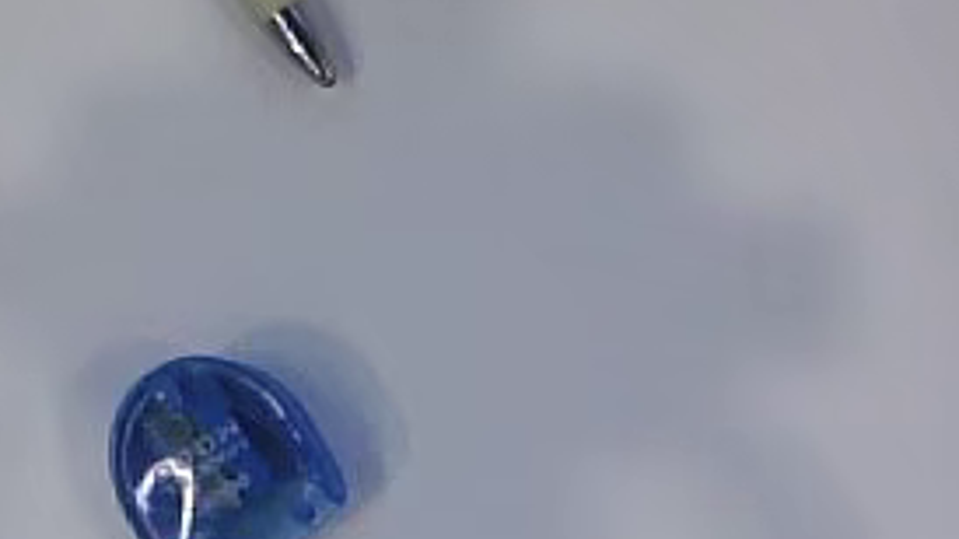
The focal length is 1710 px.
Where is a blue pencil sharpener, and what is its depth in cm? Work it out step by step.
Position in the image: (218, 463)
Edges: (126, 519), (306, 411)
Apparent size = √((306 − 126)² + (519 − 411)²) = 210 px
True size ≈ 3.8 cm
Distance = focal length × true size / apparent size = 1710 × 3.8 / 210 = 30.9 cm
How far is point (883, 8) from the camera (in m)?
0.310
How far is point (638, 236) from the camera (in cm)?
31.3
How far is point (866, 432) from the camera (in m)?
0.302
